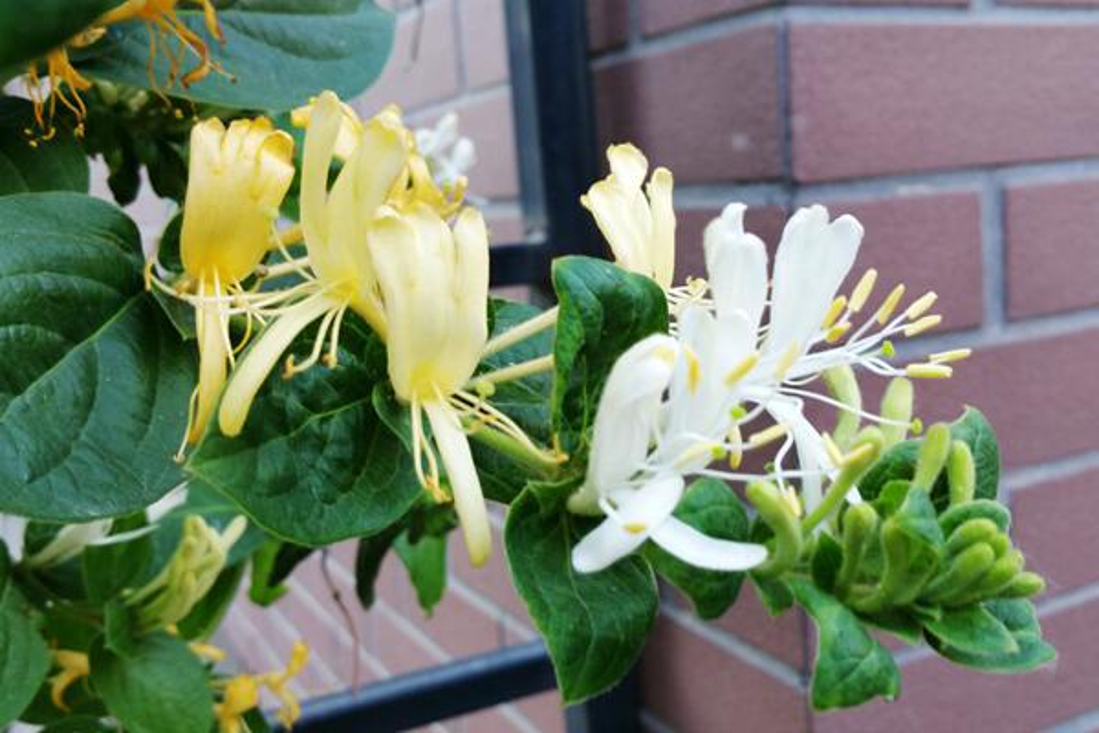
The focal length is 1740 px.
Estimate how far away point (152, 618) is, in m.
0.31
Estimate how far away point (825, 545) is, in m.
0.21
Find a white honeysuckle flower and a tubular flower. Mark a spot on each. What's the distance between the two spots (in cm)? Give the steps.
White honeysuckle flower: pixel (645, 470), depth ≈ 20.3 cm
Tubular flower: pixel (436, 343), depth ≈ 19.8 cm
Offset across the image ≈ 2.8 cm
Depth offset = 20.3 − 19.8 = 0.5 cm
Straight-line distance = √(offset across the image² + depth offset²) = √(2.8² + 0.5²) = 2.8 cm
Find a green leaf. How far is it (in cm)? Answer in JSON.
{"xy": [314, 459], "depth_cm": 20.6}
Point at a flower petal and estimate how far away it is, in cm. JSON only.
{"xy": [706, 548], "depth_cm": 19.8}
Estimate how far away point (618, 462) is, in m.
0.20
